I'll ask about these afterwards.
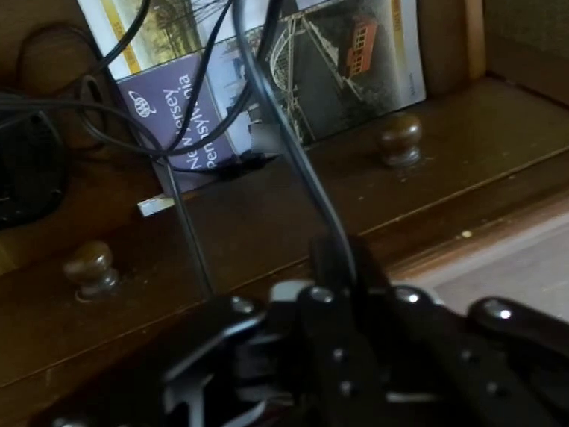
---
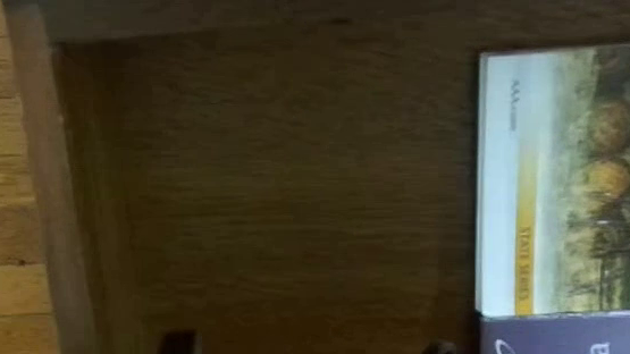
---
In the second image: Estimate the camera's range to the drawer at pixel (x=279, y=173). 30.6 cm
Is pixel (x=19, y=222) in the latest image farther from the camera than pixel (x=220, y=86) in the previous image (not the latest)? yes
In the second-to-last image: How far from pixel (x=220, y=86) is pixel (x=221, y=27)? 3.9 cm
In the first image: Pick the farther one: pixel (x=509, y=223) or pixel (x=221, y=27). pixel (x=221, y=27)
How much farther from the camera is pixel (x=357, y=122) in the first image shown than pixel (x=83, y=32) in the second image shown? 20.8 cm
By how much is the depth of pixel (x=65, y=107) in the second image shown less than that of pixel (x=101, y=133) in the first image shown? 13.9 cm
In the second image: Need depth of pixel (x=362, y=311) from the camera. 32.0 cm
